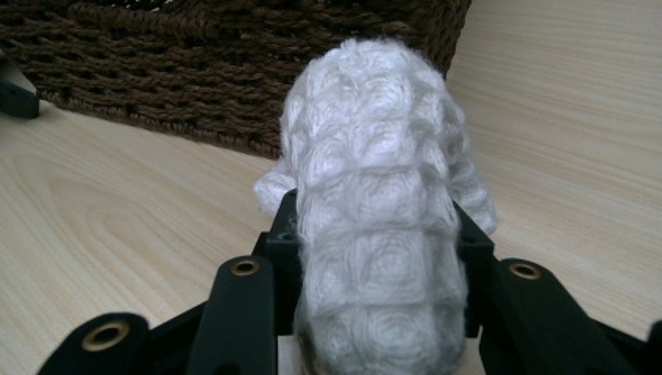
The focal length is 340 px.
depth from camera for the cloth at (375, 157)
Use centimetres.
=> 6.9
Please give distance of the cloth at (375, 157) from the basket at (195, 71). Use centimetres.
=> 13.1
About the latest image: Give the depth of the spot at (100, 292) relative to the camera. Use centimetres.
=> 15.1
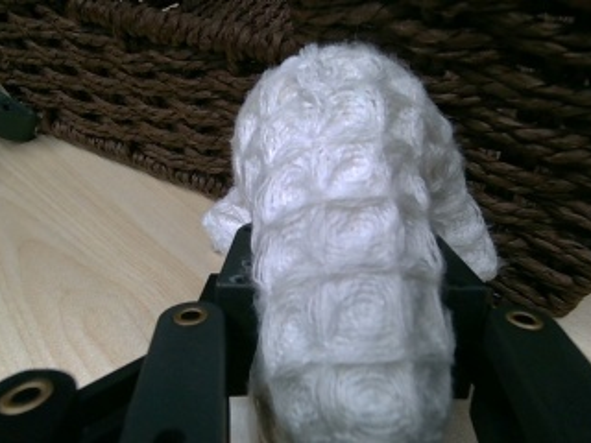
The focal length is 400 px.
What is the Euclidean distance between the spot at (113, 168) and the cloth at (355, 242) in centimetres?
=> 16.0
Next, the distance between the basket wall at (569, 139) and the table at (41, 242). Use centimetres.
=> 18.2
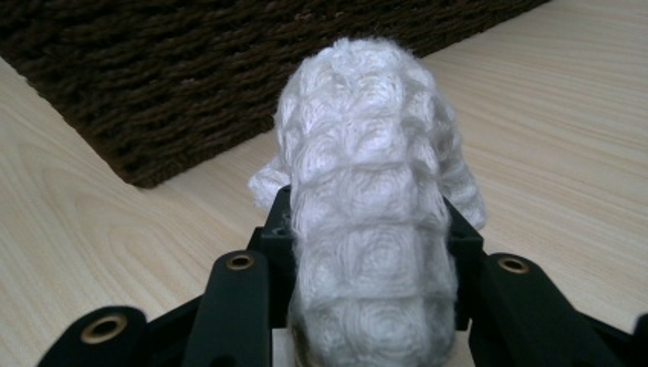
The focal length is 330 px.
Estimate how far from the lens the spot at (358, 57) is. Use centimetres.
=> 7.9
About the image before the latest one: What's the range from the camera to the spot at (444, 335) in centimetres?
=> 6.5
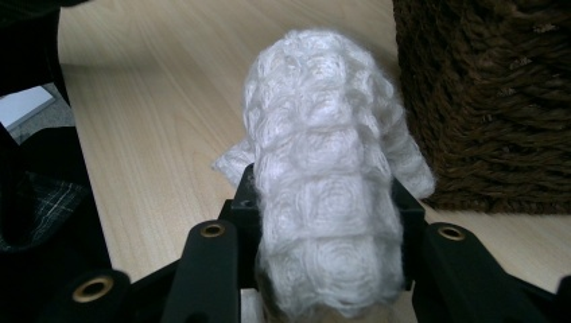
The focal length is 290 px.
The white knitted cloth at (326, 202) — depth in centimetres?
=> 6.7
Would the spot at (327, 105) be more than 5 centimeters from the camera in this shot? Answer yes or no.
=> Yes.
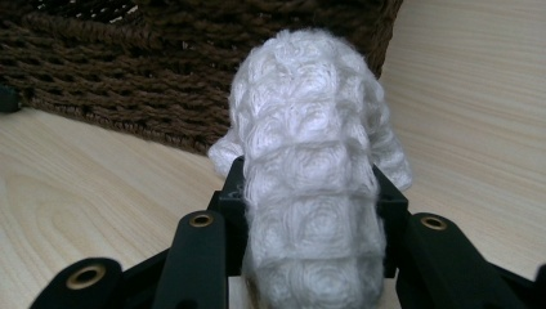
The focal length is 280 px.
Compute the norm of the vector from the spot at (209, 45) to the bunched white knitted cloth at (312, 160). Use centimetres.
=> 7.4
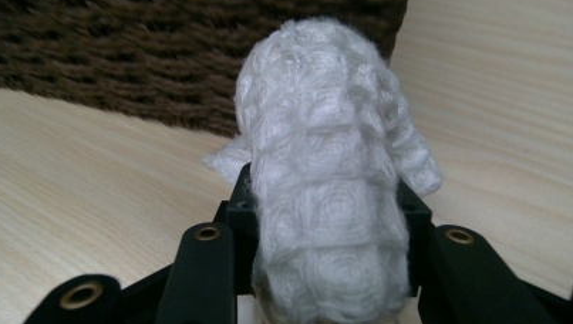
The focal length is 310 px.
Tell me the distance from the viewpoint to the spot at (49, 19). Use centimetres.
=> 11.4
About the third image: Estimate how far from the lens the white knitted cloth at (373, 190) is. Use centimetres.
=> 6.5
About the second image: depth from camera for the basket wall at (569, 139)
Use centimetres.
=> 8.1
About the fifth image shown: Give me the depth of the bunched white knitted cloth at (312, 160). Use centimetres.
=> 6.5
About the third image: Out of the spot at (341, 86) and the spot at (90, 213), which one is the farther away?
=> spot at (90, 213)
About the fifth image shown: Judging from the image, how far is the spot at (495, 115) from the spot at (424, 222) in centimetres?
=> 15.6
